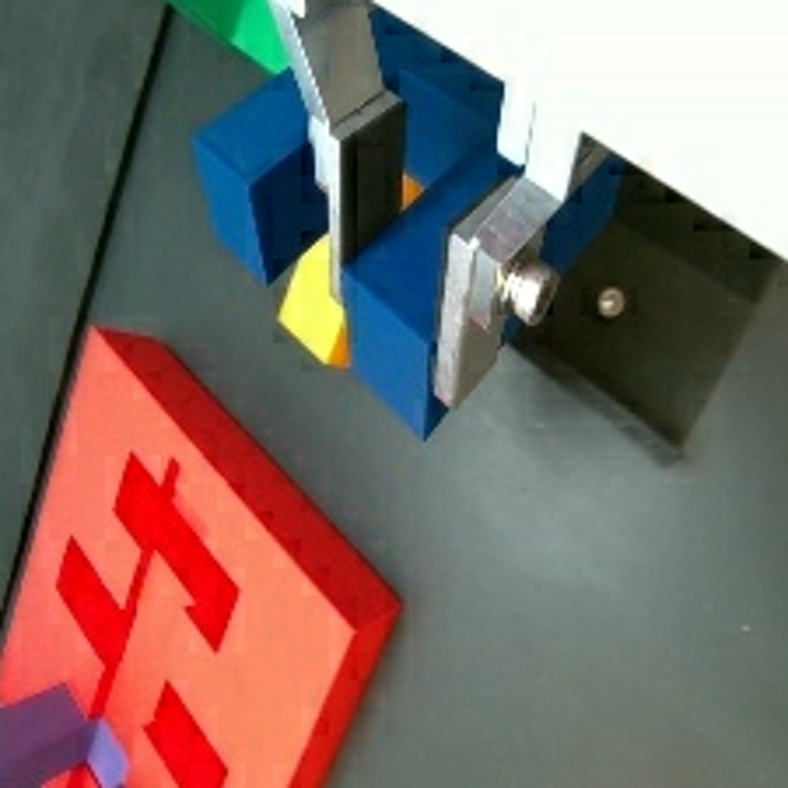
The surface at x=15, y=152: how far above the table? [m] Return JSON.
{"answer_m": 0.057}
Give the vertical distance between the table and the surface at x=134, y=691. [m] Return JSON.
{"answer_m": 0.044}
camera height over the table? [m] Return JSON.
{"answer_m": 0.271}
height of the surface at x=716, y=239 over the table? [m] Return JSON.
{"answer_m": 0.017}
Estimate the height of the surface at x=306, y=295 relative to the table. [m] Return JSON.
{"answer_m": 0.037}
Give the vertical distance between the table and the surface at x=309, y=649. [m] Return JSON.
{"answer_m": 0.054}
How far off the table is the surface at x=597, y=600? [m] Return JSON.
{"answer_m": 0.000}
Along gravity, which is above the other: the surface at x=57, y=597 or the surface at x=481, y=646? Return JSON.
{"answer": "surface at x=57, y=597"}
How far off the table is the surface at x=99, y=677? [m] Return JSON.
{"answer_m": 0.054}
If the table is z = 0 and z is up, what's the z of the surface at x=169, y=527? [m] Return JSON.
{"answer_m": 0.018}
